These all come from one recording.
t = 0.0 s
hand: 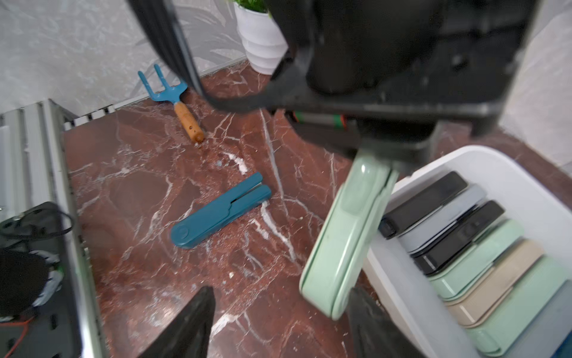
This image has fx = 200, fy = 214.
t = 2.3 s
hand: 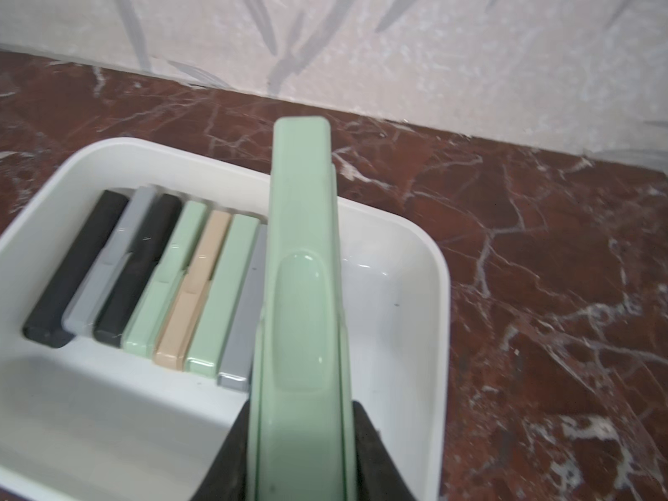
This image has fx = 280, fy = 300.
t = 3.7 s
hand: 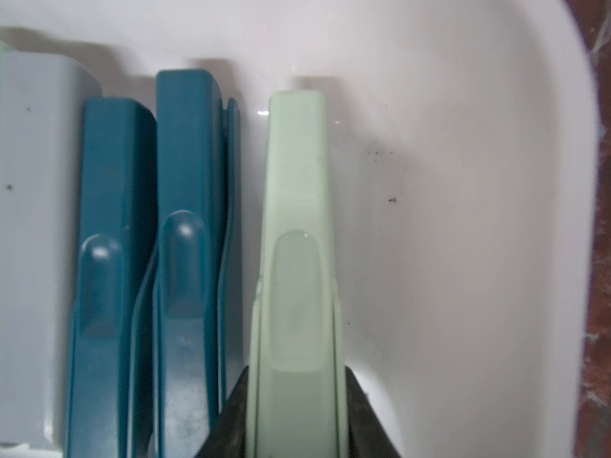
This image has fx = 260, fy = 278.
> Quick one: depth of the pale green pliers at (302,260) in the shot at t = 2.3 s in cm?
~8 cm
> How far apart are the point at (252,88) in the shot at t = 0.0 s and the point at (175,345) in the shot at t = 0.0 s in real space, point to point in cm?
~41 cm
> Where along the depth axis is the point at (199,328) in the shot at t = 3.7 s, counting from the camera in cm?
~9 cm
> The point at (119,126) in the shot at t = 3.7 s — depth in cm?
~9 cm
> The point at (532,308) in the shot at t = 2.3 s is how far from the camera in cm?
~33 cm
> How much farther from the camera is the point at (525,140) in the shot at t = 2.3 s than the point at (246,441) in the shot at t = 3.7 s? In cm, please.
39 cm
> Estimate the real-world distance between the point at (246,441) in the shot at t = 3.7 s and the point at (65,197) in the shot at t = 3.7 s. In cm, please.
~10 cm
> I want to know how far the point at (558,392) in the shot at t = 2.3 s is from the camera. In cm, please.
~30 cm
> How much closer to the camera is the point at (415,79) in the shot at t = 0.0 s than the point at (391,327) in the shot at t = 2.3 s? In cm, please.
22 cm
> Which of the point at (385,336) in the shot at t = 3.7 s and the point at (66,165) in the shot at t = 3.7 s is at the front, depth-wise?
the point at (66,165) in the shot at t = 3.7 s
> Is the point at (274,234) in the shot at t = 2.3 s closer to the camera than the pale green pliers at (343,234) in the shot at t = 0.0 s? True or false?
true
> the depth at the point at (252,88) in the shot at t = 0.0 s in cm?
~41 cm
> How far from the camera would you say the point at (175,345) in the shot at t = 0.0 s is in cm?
~6 cm
